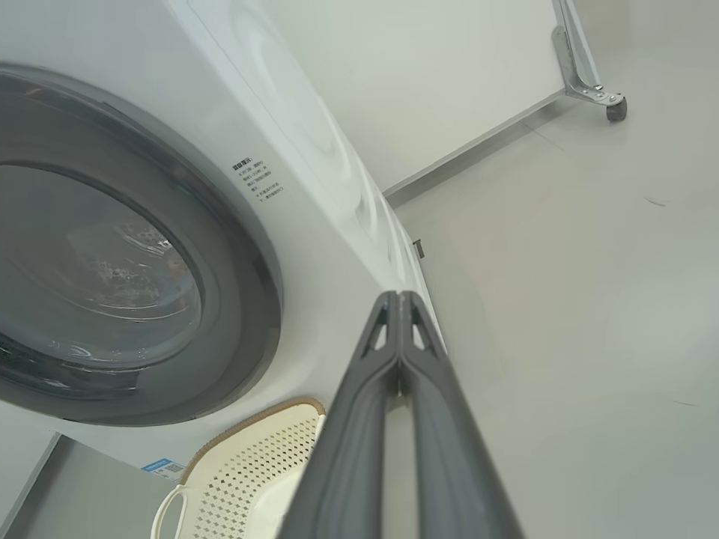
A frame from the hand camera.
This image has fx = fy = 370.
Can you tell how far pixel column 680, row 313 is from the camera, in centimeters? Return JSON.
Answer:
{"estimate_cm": 46.8}
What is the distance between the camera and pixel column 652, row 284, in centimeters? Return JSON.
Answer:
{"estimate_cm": 51.9}
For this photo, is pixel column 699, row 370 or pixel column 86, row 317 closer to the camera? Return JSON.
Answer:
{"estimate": "pixel column 699, row 370"}
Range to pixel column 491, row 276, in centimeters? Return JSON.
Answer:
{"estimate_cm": 72.7}
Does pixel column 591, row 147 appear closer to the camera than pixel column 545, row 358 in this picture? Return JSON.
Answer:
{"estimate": false}
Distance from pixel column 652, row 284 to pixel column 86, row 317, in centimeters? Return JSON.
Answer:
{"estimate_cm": 82.2}
